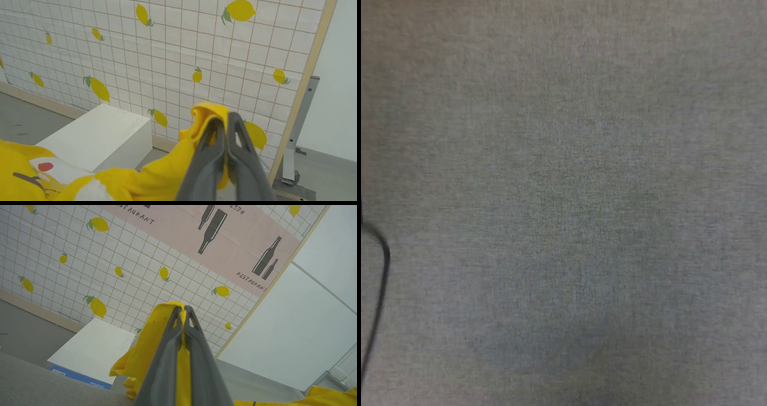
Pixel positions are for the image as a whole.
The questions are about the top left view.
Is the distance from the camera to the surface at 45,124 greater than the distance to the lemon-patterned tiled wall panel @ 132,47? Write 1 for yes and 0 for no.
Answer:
1
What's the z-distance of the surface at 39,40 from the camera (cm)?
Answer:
91.7 cm.
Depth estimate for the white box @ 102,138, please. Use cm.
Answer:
74.9 cm.
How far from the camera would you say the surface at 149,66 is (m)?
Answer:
0.733 m.
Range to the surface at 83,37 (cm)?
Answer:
80.4 cm.
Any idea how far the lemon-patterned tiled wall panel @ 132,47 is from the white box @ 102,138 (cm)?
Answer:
30.0 cm.
